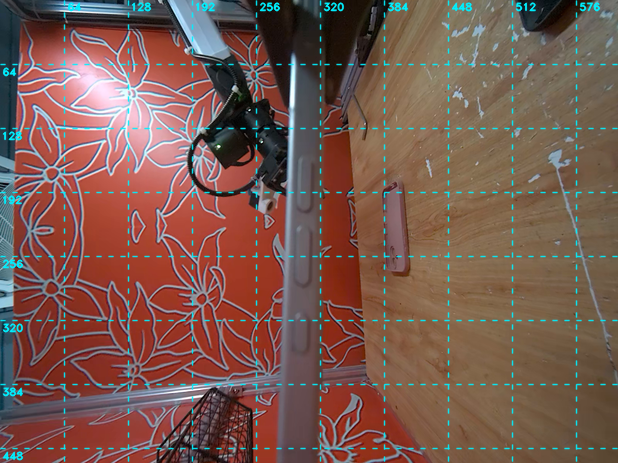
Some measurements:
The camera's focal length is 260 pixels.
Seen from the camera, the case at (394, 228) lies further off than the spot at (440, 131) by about 13.7 centimeters.
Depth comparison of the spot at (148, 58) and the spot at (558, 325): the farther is the spot at (148, 58).
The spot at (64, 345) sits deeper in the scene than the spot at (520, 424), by 47.3 centimeters.
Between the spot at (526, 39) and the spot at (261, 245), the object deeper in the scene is the spot at (261, 245).
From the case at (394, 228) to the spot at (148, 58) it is 86.9 centimeters.
